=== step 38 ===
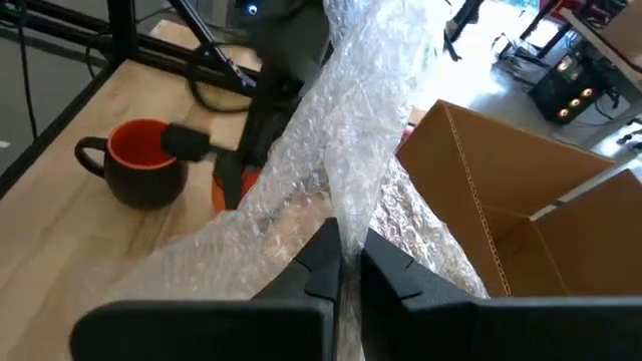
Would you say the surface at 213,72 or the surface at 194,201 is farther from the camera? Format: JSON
{"value": "surface at 213,72"}

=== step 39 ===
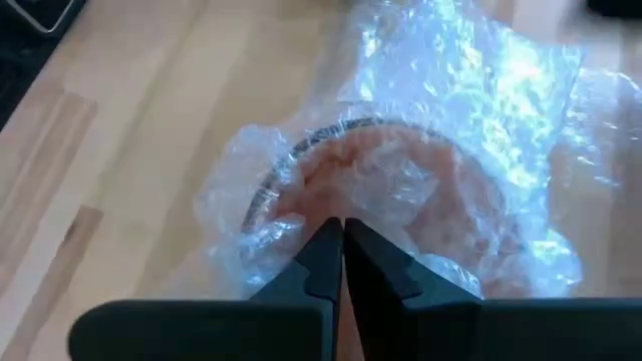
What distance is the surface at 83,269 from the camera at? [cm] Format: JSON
{"value_cm": 16.4}

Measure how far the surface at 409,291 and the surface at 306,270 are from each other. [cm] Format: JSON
{"value_cm": 2.1}

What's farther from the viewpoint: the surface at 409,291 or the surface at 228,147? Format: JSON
{"value": "surface at 228,147"}

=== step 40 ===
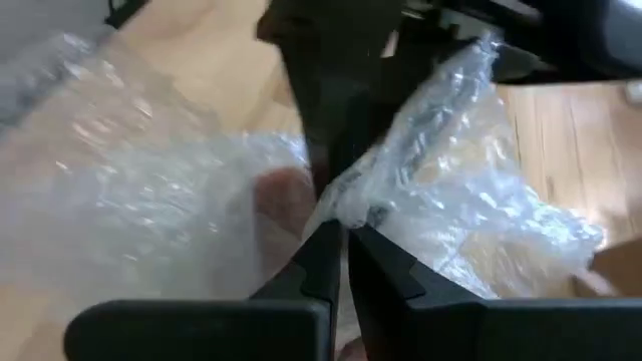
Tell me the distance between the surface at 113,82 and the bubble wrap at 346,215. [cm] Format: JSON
{"value_cm": 28.1}

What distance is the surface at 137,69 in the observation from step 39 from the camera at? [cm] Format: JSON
{"value_cm": 18.9}

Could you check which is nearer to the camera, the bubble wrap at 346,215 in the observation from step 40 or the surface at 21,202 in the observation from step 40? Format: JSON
{"value": "bubble wrap at 346,215 in the observation from step 40"}

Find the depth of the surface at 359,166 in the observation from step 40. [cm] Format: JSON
{"value_cm": 10.2}

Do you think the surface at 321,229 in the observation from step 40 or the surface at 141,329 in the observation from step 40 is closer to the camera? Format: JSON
{"value": "surface at 141,329 in the observation from step 40"}

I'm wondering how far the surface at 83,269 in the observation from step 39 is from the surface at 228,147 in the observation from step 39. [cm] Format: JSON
{"value_cm": 9.6}

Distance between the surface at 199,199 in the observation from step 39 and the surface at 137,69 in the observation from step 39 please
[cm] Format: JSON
{"value_cm": 8.8}

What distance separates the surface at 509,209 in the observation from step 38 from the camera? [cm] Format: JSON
{"value_cm": 45.5}

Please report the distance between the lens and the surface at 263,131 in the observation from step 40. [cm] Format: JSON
{"value_cm": 28.1}

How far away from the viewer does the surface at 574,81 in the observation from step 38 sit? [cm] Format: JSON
{"value_cm": 238.0}

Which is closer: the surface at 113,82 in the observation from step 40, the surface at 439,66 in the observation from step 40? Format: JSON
{"value": "surface at 439,66 in the observation from step 40"}

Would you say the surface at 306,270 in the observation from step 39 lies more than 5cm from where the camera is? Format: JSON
{"value": true}

